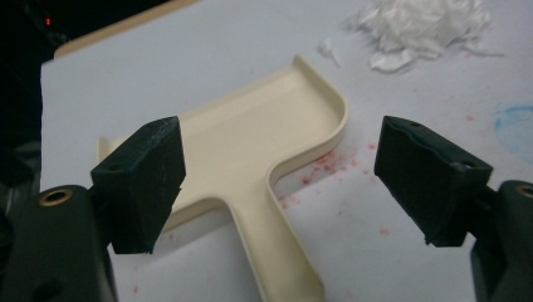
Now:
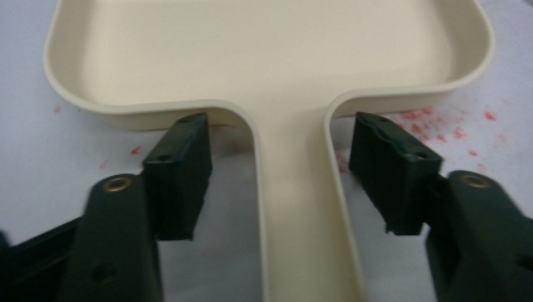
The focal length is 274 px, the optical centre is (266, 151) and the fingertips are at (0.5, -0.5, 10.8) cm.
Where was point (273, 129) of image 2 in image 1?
[240, 199]
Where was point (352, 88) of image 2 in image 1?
[279, 156]
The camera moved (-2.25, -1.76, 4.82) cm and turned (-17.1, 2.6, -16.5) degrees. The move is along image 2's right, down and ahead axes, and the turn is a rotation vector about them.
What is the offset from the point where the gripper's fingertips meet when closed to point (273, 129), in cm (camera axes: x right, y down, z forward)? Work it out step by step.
Match in image 1: (240, 199)
Lens distortion: small
Corrected for the turn = (240, 199) rotated by (17.1, -2.6, 16.5) degrees = (227, 106)
Parallax in x = 227 − 273 = -46 px
Pixels from centre = 227 − 266 = -39 px
Depth = (focal length × move right − pixels from centre × move ahead) ÷ parallax = (274 × (-2.25) − (-39) × 4.82) ÷ (-46) = (-616.5 − (-187.98)) ÷ (-46) = -428.52 ÷ (-46) = 9.3 cm
Right of the camera = (x − centre x) × depth ÷ focal length = (273 − 266) × 9.3 ÷ 274 = 0.2 cm
Down from the camera = (y − centre y) × depth ÷ focal length = (129 − 151) × 9.3 ÷ 274 = -0.7 cm
Offset = (right, down, depth) − fingertips = (0.2, -0.7, 9.3) − (0.5, -0.5, 10.8) = (-0.3, -0.2, -1.5) cm
Would closing now pinch that exact spot? yes
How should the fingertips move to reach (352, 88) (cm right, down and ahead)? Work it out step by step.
Match in image 1: (279, 156)
Lens distortion: small
Corrected for the turn = (279, 156) rotated by (17.1, -2.6, 16.5) degrees = (277, 75)
Parallax in x = 277 − 352 = -75 px
Pixels from centre = 277 − 266 = 11 px
Depth = (focal length × move right − pixels from centre × move ahead) ÷ parallax = (274 × (-2.25) − 11 × 4.82) ÷ (-75) = (-616.5 − 53.02) ÷ (-75) = -669.52 ÷ (-75) = 8.9 cm
Right of the camera = (x − centre x) × depth ÷ focal length = (352 − 266) × 8.9 ÷ 274 = 2.8 cm
Down from the camera = (y − centre y) × depth ÷ focal length = (88 − 151) × 8.9 ÷ 274 = -2.0 cm
Offset = (right, down, depth) − fingertips = (2.8, -2.0, 8.9) − (0.5, -0.5, 10.8) = (2.3, -1.5, -1.9) cm
Would closing now pinch that exact spot? no
